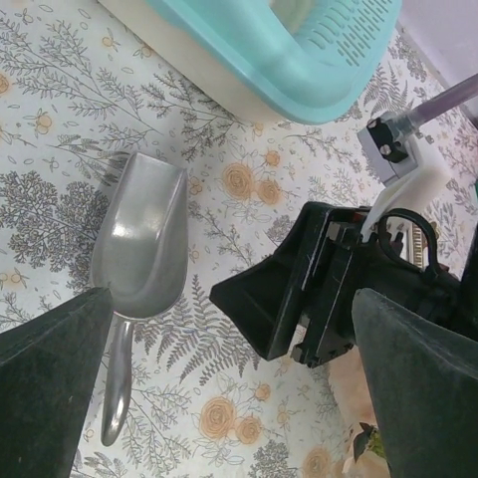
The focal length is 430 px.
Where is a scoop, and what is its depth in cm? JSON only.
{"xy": [138, 261], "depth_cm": 37.8}
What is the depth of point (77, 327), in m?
0.12
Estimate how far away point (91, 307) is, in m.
0.13
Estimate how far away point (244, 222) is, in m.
0.45
